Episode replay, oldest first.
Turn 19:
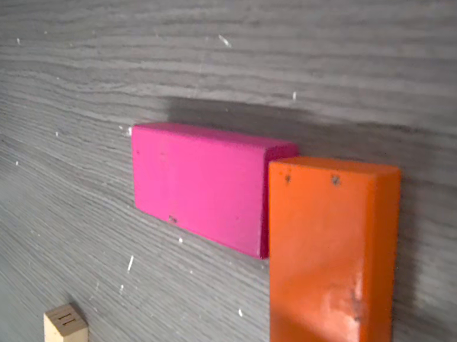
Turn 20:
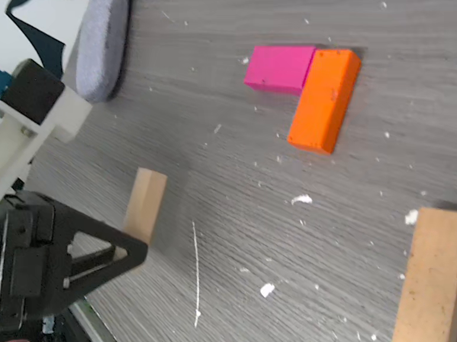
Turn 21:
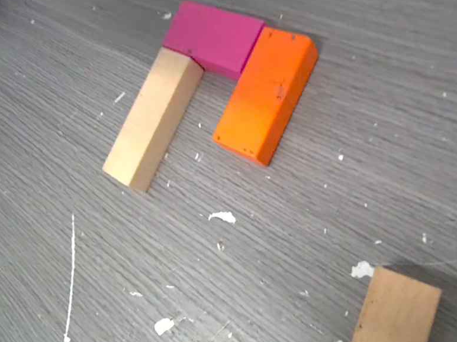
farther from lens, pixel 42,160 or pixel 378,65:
Pixel 42,160.
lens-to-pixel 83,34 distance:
30.4 centimetres.
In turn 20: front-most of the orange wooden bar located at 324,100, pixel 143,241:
The orange wooden bar located at 324,100.
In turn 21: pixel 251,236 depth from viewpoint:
19.1 centimetres.
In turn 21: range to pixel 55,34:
32.1 centimetres.
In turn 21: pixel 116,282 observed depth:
22.7 centimetres.
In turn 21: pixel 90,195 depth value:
25.7 centimetres.
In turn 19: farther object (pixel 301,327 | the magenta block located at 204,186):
The magenta block located at 204,186.
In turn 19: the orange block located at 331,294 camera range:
8.8 centimetres.
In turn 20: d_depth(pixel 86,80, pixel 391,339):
30.1 centimetres.
